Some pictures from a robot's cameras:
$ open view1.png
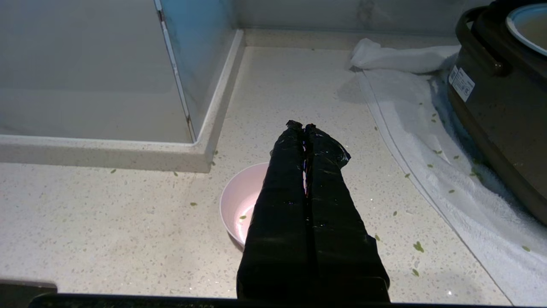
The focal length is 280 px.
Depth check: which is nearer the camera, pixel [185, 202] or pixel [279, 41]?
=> Pixel [185, 202]
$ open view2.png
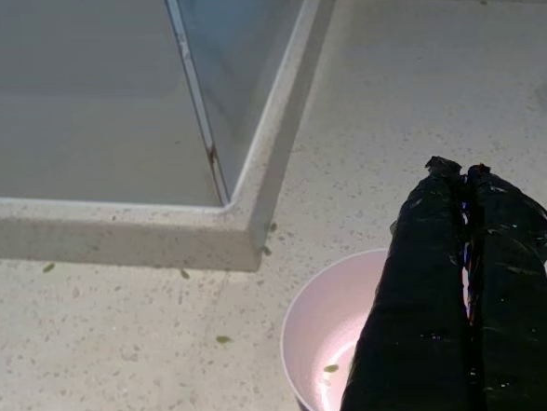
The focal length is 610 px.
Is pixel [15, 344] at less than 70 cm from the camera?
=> Yep
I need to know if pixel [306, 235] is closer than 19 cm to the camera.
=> Nope
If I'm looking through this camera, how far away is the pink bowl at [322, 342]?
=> 35.2 cm
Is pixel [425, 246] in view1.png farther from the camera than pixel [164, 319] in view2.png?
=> Nope
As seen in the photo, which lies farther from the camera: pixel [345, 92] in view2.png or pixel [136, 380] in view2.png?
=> Pixel [345, 92] in view2.png
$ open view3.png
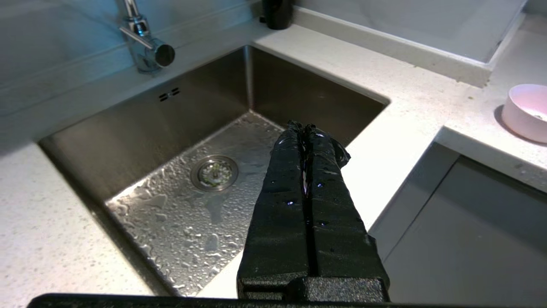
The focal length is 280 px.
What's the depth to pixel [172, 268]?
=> 52.5 cm
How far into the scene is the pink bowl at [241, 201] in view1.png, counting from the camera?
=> 35.5 cm
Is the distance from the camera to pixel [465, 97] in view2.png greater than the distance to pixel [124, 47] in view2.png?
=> Yep
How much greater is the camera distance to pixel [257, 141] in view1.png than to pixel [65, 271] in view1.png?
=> 14.8 cm
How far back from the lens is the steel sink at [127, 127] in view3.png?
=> 57.4 cm
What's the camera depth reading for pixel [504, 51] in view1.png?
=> 33.3 cm
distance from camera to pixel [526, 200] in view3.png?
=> 47.6 cm
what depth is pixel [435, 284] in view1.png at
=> 30.2 cm
